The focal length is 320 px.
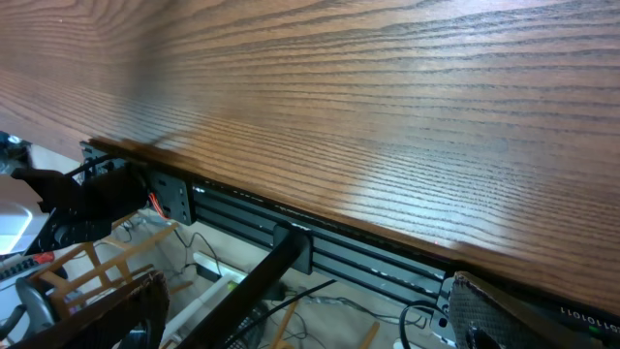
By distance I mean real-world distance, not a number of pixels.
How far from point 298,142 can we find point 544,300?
0.240 metres

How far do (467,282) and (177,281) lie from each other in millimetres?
2375

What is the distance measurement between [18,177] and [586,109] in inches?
18.34

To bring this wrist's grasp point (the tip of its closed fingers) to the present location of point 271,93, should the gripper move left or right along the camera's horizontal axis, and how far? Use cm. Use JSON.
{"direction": "left", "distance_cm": 3.5}

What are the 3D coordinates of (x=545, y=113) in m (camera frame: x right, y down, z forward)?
(0.160, -0.040, 0.208)

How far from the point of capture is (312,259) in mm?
337

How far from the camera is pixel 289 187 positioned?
34.4 centimetres

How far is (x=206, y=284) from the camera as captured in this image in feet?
6.758

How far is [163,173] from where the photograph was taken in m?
0.406

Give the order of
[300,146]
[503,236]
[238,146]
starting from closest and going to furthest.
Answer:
[503,236] → [300,146] → [238,146]

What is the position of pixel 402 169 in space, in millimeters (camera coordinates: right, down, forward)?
(83, -3, 272)

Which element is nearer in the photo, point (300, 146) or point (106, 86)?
point (300, 146)

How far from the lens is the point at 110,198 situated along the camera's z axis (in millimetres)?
383

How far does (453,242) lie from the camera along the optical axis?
0.900 ft

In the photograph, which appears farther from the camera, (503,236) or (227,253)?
(227,253)

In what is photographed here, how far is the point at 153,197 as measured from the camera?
16.79 inches

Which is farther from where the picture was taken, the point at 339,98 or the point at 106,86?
the point at 106,86

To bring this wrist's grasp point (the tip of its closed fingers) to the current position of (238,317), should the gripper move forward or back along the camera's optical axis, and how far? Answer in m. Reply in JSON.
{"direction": "forward", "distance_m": 0.165}

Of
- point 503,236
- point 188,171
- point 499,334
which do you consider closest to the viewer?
point 499,334

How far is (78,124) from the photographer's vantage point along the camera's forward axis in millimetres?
523

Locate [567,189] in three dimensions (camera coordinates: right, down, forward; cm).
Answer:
(18.2, 1.1, 21.8)

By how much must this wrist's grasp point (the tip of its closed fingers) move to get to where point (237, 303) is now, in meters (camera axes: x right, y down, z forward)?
(-0.059, 0.076, 0.171)

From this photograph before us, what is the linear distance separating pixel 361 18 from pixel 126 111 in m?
0.359

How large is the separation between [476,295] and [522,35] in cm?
19.3

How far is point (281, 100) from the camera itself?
307 millimetres

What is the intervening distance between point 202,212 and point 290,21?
0.842ft

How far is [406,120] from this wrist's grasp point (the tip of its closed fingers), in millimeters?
196
